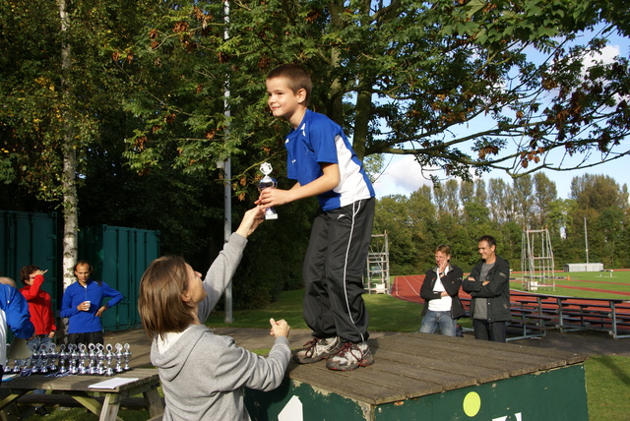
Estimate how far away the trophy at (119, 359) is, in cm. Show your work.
Edges: (118, 343), (119, 373)
Actual size ≈ 31.1 cm
Apparent size = √((119 − 118)² + (373 − 343)²) = 30 px
Focal length ≈ 540 px
Depth = focal length × actual size ÷ apparent size = 540 × 31.1 ÷ 30 = 559.8 cm
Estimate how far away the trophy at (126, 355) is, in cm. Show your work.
Edges: (127, 343), (125, 370)
Actual size ≈ 29.1 cm
Apparent size = √((127 − 125)² + (370 − 343)²) = 27 px
Depth = focal length × actual size ÷ apparent size = 540 × 29.1 ÷ 27 = 582.0 cm
